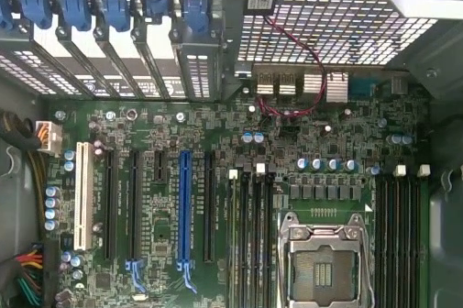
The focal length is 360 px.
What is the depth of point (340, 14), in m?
0.20
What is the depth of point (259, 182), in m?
0.30
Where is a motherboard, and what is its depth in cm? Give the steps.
Pixel: (200, 215)
Endpoints: (61, 245), (427, 241)
Size in pixels = √((427 - 61)² + (245 - 241)²) = 366 px
Actual size ≈ 31.0 cm
Distance = focal length · actual size / size in pixels = 360 · 31.0 / 366 = 30.5 cm
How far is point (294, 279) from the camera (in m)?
0.30
